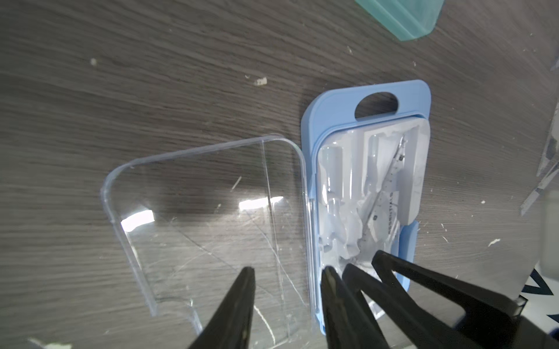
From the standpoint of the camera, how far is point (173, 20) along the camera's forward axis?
3.46 inches

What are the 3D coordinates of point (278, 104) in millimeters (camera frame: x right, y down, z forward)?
(-2, -37, 117)

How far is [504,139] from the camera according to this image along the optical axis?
23.2 cm

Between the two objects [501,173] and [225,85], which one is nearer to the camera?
[225,85]

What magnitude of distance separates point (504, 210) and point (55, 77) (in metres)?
0.479

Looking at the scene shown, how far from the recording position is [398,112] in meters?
0.130

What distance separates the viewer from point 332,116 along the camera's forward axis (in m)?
0.112

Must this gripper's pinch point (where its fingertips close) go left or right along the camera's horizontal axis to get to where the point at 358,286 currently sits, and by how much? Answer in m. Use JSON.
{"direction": "right", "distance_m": 0.052}

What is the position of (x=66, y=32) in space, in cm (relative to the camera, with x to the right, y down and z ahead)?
(-8.5, -5.0, 7.7)

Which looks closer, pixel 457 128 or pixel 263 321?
pixel 263 321

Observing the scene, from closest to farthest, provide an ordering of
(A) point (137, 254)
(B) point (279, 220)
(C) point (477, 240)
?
(A) point (137, 254), (B) point (279, 220), (C) point (477, 240)

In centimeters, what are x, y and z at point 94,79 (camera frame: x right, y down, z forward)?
(-8.0, -3.6, 8.3)

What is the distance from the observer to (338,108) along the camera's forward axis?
0.368 ft

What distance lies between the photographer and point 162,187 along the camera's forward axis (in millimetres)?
105

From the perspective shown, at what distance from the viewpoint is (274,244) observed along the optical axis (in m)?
0.144

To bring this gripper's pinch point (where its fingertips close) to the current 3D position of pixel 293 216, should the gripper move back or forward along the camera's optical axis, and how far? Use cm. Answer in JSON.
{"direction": "forward", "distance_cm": 4.8}

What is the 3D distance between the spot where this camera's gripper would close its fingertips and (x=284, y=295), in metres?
0.081

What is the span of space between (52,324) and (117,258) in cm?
4.4

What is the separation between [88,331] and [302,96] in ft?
0.581

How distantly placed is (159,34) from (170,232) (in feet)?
0.311

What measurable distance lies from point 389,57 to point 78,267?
0.221 meters

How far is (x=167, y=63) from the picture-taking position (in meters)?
0.091

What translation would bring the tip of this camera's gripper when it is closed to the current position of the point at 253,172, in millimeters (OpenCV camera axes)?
(-18, -49, 27)

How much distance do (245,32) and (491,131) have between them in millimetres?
277

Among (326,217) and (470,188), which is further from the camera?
(470,188)

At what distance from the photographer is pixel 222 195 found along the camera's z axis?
11.9cm

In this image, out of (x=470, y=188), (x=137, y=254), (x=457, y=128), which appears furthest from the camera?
(x=470, y=188)
